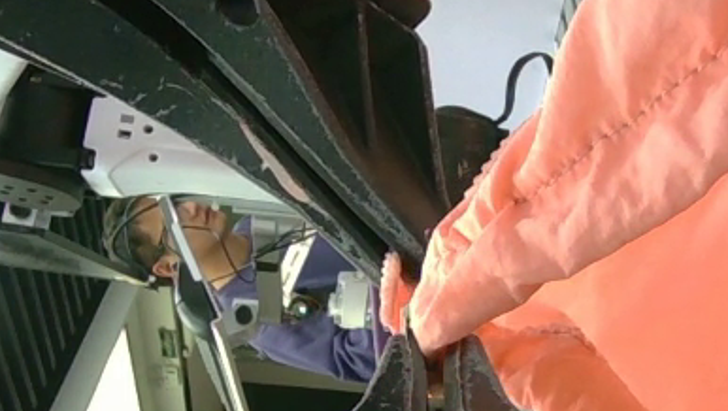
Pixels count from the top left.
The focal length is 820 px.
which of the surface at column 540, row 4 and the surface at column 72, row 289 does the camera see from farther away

the surface at column 72, row 289

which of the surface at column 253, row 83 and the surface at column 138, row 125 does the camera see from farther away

the surface at column 138, row 125

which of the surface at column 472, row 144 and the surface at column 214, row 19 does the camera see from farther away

the surface at column 472, row 144

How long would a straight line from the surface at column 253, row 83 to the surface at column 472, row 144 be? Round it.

about 37 centimetres

